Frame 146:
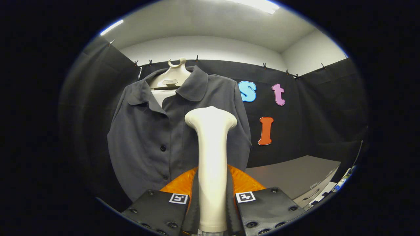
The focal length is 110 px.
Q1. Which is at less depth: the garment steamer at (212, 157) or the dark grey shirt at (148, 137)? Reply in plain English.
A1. Looking at the garment steamer at (212, 157) and the dark grey shirt at (148, 137), the camera sits closer to the garment steamer.

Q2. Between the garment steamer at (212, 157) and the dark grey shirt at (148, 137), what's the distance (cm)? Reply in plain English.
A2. The garment steamer at (212, 157) and the dark grey shirt at (148, 137) are 21.3 cm apart.

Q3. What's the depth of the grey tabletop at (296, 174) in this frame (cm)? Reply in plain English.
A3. The grey tabletop at (296, 174) lies at roughly 31.4 cm from the camera.

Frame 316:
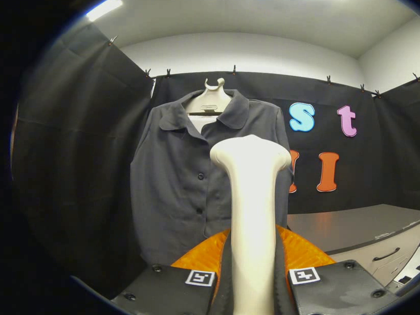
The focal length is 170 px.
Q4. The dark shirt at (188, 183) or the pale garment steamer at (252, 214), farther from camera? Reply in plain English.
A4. Checking the dark shirt at (188, 183) against the pale garment steamer at (252, 214), the farther from the camera turns out to be the dark shirt.

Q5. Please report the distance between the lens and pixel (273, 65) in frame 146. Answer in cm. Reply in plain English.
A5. Pixel (273, 65) in frame 146 has a depth from the camera of 154.2 cm.

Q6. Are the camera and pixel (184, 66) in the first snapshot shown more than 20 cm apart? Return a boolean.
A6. True

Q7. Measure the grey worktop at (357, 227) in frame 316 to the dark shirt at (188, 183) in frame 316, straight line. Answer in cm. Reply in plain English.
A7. The Euclidean distance from the grey worktop at (357, 227) in frame 316 to the dark shirt at (188, 183) in frame 316 measures 51.6 cm.

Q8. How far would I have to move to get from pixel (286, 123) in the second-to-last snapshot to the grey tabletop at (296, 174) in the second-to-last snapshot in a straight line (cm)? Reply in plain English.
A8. In the real scene, pixel (286, 123) in the second-to-last snapshot and the grey tabletop at (296, 174) in the second-to-last snapshot are separated by 94.3 cm, point to point.

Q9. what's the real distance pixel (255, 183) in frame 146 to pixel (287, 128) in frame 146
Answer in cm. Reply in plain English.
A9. Pixel (287, 128) in frame 146 lies at a distance from pixel (255, 183) in frame 146 of about 130.7 cm.

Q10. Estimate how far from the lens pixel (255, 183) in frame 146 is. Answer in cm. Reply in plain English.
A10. Pixel (255, 183) in frame 146 lies at roughly 8.4 cm from the camera.

